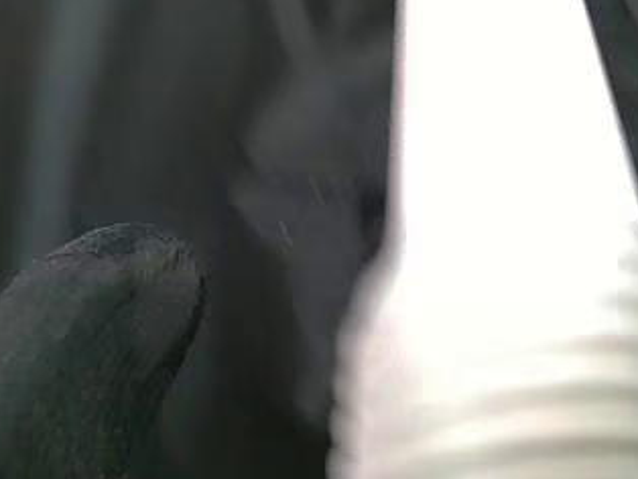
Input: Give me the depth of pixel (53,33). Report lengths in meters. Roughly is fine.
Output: 0.19m.
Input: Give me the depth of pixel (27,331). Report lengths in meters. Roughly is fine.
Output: 0.07m.
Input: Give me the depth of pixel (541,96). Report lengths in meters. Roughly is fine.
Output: 0.11m.
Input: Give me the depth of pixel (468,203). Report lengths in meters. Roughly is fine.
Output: 0.10m.
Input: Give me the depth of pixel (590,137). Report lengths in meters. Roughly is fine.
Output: 0.11m.
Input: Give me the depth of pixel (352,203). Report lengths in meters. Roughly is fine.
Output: 0.15m.
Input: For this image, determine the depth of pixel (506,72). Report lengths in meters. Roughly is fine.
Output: 0.12m.
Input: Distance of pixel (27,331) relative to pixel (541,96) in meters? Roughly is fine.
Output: 0.07m.
